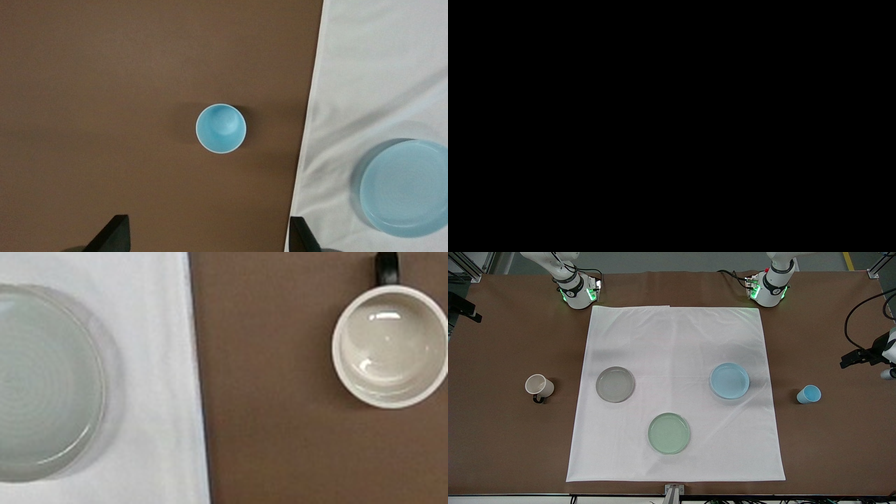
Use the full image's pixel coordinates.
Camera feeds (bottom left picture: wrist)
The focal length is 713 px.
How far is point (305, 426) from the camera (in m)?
0.659
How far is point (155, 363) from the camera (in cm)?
65.3
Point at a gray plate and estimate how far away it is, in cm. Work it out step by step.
Location: (8, 381)
Endpoints: (9, 284), (9, 482)
Size in the image = 482 − 284 = 198 px
Actual size ≈ 18.4 cm
Distance from the camera = focal length × actual size ÷ size in the image = 713 × 18.4 ÷ 198 = 66.3 cm
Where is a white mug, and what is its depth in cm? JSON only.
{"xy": [392, 348], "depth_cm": 63.2}
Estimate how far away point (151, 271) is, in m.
0.636
